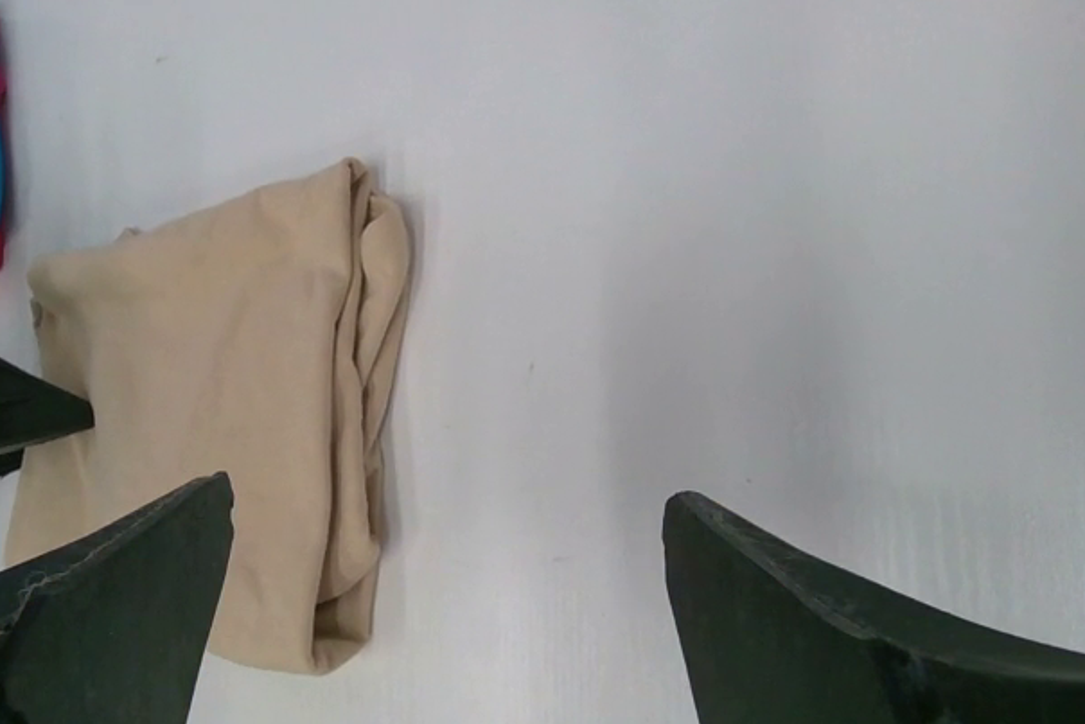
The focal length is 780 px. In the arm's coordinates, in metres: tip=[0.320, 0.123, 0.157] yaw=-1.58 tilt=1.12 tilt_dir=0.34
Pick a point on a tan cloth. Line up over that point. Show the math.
Tan cloth: at (218, 324)
Where the gripper would land: (687, 511)
Gap right in the image ≈ -0.223 m
Gap up in the image ≈ 0.090 m
Image right, in the arm's axes = (cos(yaw), sin(yaw)) = (cos(-1.58), sin(-1.58)) = (-0.009, -1.000)
Image up, in the arm's axes = (-sin(yaw), cos(yaw)) = (1.000, -0.009)
Move = gap right * image right + gap up * image up = -0.223 * (-0.009, -1.000) + 0.090 * (1.000, -0.009) = (0.092, 0.222) m
New position = tip + move = (0.320, 0.123) + (0.092, 0.222) = (0.412, 0.345) m
Length of the move = sqrt(0.092^2 + 0.222^2) = 0.240 m
Lined up before moving (within 0.02 m)? 0.240 >= 0.02, so no
